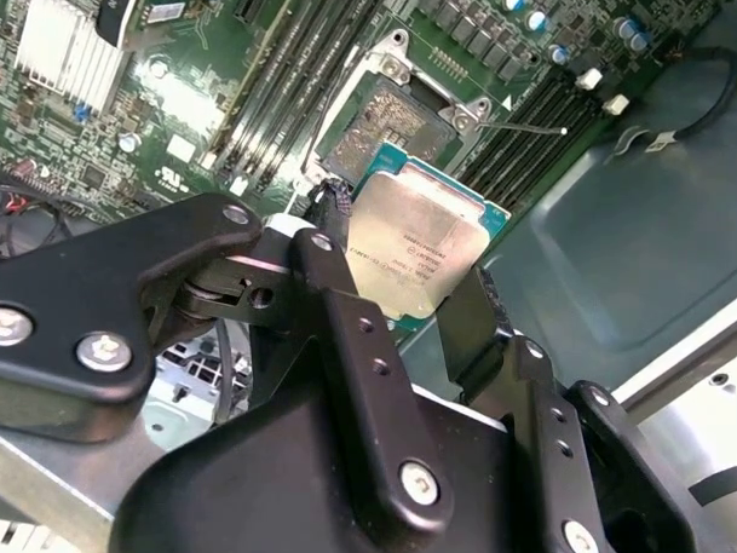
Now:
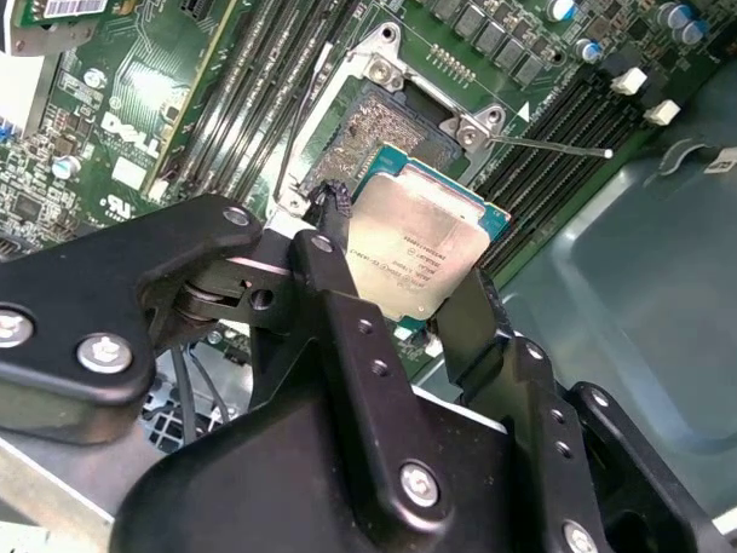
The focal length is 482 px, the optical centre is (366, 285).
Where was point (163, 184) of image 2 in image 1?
[213, 157]
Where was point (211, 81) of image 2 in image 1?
[257, 73]
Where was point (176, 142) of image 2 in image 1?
[225, 122]
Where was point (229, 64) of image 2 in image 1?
[270, 60]
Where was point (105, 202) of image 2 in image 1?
[159, 173]
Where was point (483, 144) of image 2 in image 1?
[473, 128]
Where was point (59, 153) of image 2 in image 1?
[125, 130]
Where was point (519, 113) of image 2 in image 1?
[503, 103]
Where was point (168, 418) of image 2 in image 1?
[200, 366]
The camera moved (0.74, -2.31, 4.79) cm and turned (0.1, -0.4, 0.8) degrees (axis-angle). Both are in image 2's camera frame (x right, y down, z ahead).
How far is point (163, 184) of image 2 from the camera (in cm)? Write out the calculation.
Match in image 1: (213, 157)
Lens distortion: small
Without the rotation = (213, 157) rotated by (-0.1, 0.4, -0.8) degrees = (215, 160)
Shift in x = 215 − 163 = 52 px
Pixels from centre = 215 − 366 = -151 px
Depth = (focal length × move right − pixels from centre × move ahead) ÷ shift = (482 × 0.74 − (-151) × 4.79) ÷ 52 = (356.68 − (-723.29)) ÷ 52 = 1079.97 ÷ 52 = 20.8 cm
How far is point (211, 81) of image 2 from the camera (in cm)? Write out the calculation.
Match in image 1: (257, 73)
Lens distortion: small
Without the rotation = (257, 73) rotated by (-0.1, 0.4, -0.8) degrees = (258, 76)
Shift in x = 258 − 211 = 47 px
Pixels from centre = 258 − 366 = -108 px
Depth = (focal length × move right − pixels from centre × move ahead) ÷ shift = (482 × 0.74 − (-108) × 4.79) ÷ 47 = (356.68 − (-517.32)) ÷ 47 = 874 ÷ 47 = 18.6 cm
